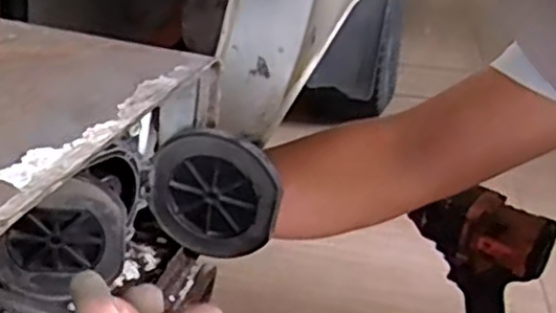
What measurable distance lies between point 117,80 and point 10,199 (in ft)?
0.40

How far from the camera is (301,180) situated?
26.12 inches

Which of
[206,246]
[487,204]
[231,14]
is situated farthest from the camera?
[487,204]

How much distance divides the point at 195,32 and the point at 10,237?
33.5 cm

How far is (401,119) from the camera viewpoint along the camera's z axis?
1.925 feet

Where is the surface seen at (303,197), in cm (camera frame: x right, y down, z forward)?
(2.2, 3.7, 66.8)

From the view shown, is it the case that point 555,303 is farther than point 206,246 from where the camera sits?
Yes

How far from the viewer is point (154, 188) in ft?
1.38

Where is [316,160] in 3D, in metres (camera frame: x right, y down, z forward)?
(0.033, 0.004, 0.650)

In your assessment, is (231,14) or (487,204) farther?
(487,204)

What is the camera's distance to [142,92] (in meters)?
0.33

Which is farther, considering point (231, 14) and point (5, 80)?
point (231, 14)

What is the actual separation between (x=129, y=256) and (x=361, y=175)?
26.3 centimetres

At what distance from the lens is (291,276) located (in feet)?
3.39

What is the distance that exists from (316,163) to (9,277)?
1.176 ft

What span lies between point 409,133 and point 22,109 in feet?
1.17

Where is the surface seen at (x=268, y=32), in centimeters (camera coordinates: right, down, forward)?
(-0.9, -9.7, 59.1)

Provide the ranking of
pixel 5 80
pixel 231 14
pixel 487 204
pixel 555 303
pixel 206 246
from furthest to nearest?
pixel 555 303 > pixel 487 204 > pixel 231 14 > pixel 206 246 > pixel 5 80

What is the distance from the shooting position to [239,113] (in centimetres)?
64.2

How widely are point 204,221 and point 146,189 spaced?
0.04 m

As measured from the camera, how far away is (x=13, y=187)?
0.24m

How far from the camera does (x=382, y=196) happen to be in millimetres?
634

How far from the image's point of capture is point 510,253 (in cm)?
73.7
